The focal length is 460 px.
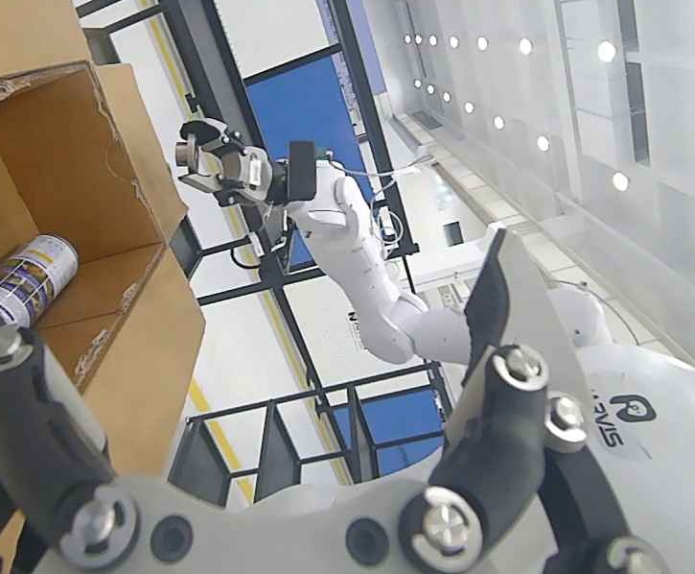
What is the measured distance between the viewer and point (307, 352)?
3.646 m

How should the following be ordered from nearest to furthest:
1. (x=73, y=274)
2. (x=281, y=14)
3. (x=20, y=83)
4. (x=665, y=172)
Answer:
(x=20, y=83)
(x=73, y=274)
(x=281, y=14)
(x=665, y=172)

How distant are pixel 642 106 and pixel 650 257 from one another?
1.564 m

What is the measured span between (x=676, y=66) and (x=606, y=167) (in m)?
1.290

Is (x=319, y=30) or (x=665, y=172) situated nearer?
(x=319, y=30)

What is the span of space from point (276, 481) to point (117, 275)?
1.393 m

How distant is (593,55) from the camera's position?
4.730 meters

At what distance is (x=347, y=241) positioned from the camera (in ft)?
2.306

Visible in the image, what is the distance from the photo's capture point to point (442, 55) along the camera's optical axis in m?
6.227

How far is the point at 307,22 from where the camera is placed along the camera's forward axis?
2758 millimetres

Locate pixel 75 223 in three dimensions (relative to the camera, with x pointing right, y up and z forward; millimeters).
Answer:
(-332, 74, 514)

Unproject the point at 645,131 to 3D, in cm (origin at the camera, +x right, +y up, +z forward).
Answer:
(302.3, 156.5, 485.8)

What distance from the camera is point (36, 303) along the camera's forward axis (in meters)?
0.416

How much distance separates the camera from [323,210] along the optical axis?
664 mm

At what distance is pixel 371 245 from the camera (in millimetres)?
729

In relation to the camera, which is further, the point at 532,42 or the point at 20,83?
the point at 532,42

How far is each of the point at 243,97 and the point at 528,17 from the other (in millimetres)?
5163

